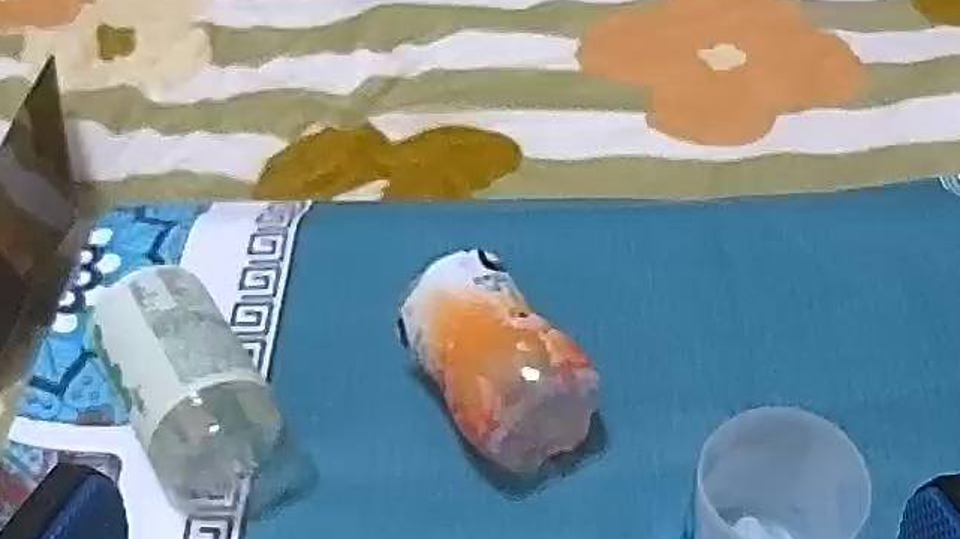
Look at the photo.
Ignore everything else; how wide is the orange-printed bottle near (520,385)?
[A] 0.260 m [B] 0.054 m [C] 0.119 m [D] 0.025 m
B
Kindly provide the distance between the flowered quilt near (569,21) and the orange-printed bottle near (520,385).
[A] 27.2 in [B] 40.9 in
A
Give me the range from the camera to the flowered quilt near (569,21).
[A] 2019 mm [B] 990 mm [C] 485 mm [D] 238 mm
B
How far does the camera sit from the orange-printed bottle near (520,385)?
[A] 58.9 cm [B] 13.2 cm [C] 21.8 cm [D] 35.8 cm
D
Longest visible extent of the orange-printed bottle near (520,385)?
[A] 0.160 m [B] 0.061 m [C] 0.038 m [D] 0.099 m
D
